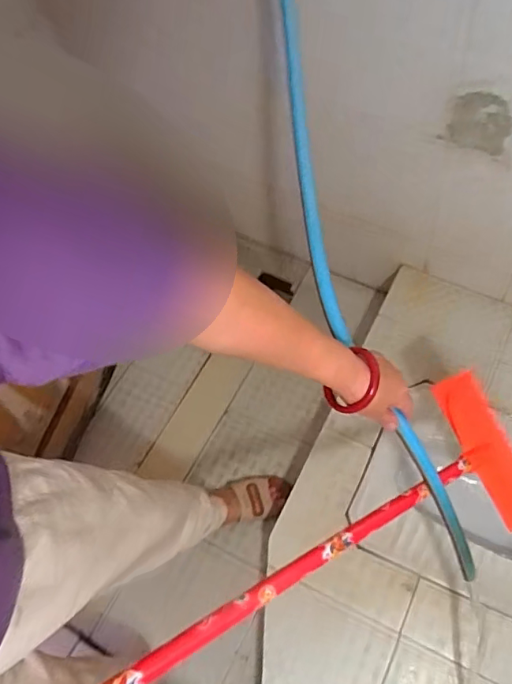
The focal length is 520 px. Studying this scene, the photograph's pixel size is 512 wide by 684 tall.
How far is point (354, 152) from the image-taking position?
40.83 inches

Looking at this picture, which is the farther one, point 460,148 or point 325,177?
point 325,177

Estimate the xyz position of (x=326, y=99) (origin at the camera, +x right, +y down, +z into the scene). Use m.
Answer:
(0.141, -0.455, 0.971)

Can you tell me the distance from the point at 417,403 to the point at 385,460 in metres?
0.15

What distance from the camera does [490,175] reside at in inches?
33.89

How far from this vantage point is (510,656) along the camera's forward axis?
2.798ft

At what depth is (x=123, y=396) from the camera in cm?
139.3

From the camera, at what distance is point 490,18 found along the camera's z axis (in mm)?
678

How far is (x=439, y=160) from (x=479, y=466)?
550 millimetres

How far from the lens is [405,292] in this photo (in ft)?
3.96

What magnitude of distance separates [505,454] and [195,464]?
0.80 metres

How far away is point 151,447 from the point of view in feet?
4.48

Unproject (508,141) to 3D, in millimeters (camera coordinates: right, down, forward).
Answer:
(416, -327, 790)

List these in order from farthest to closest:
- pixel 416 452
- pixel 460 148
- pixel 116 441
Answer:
pixel 116 441 > pixel 460 148 > pixel 416 452

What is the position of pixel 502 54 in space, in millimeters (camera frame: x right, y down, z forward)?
(360, -417, 704)

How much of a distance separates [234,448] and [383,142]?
772 millimetres

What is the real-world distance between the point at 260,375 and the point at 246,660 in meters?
0.64

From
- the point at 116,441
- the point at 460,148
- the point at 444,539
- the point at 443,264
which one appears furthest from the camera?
the point at 116,441

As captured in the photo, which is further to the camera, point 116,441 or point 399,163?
point 116,441

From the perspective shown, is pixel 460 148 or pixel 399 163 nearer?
pixel 460 148

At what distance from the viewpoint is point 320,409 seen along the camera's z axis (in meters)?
1.31

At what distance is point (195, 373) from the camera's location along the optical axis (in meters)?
1.40
